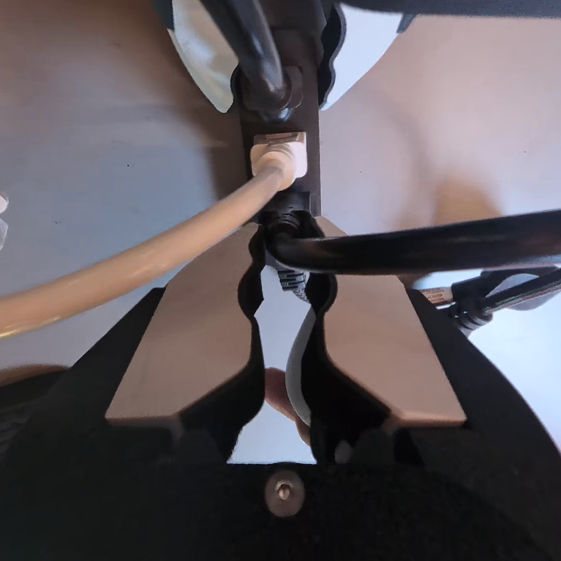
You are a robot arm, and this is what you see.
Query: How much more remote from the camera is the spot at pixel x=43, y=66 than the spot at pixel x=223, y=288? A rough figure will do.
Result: 3 inches
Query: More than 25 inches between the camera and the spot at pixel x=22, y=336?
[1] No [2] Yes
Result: 1
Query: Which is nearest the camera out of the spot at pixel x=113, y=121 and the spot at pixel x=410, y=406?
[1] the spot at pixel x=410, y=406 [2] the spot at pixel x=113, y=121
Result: 1
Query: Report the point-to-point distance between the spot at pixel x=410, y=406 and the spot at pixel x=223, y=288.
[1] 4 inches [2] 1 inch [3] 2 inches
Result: 3
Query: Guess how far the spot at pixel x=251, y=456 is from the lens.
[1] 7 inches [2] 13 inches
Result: 2
